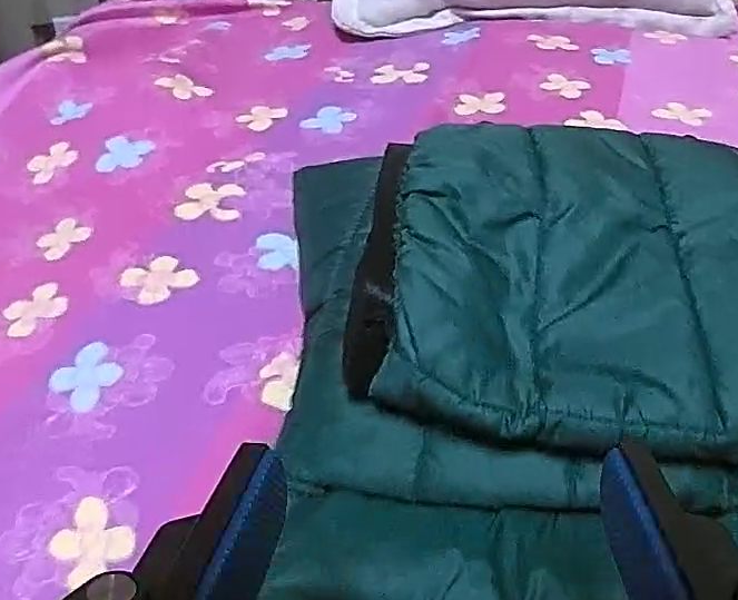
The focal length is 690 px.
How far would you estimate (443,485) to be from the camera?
193 millimetres

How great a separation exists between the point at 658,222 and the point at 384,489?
12.3 cm

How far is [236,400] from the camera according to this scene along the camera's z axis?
0.909ft

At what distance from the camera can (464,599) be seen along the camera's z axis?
0.169 metres

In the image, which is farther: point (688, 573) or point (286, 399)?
point (286, 399)

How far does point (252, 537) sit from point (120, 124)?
0.444m

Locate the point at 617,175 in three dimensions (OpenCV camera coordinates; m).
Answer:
(0.086, -0.043, 0.225)

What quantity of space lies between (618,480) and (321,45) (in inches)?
21.44

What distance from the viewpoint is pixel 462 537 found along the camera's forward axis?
0.603 feet

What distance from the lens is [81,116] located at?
1.593 ft

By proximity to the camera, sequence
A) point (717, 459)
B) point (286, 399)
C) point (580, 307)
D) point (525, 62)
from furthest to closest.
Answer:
point (525, 62) > point (286, 399) > point (580, 307) > point (717, 459)

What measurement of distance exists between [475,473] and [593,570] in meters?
0.044

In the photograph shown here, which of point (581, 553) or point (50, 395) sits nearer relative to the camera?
point (581, 553)

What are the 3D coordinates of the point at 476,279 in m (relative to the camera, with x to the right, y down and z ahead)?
(0.031, -0.006, 0.196)

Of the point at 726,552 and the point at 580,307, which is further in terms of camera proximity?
the point at 580,307

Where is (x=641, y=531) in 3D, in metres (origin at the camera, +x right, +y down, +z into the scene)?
(0.039, 0.034, 0.090)

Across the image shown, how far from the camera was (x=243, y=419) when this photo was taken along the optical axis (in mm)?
268

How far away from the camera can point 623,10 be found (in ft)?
1.948

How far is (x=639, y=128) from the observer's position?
0.419 metres

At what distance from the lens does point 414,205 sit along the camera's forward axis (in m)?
0.212

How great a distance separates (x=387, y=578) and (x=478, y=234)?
0.341ft

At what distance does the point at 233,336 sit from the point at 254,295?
2.9 cm

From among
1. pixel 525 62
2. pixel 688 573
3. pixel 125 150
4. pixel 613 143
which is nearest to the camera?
pixel 688 573
